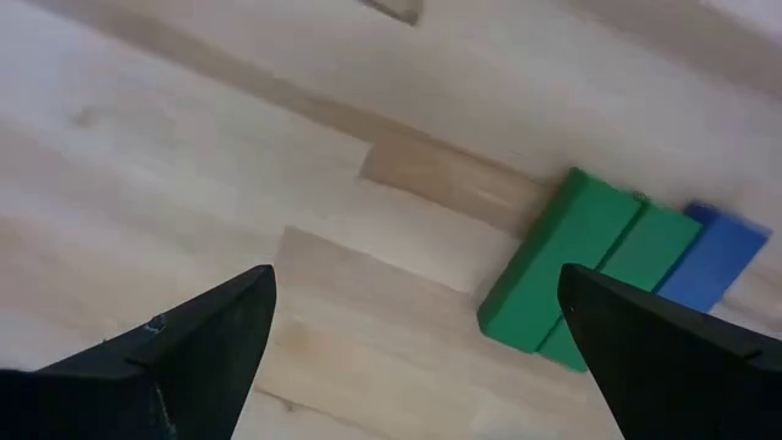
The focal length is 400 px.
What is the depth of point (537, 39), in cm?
13.9
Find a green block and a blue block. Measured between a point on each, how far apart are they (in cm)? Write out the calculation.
Green block: pixel (590, 212), depth ≈ 14.4 cm
Blue block: pixel (731, 238), depth ≈ 14.3 cm
Offset in the image plane ≈ 5.2 cm
Depth offset = 14.4 - 14.3 = 0.1 cm
Total distance = sqrt(offset in the image plane^2 + depth offset^2) = sqrt(5.2^2 + 0.1^2) = 5.2 cm
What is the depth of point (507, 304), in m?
0.158
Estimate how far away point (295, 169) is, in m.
0.159
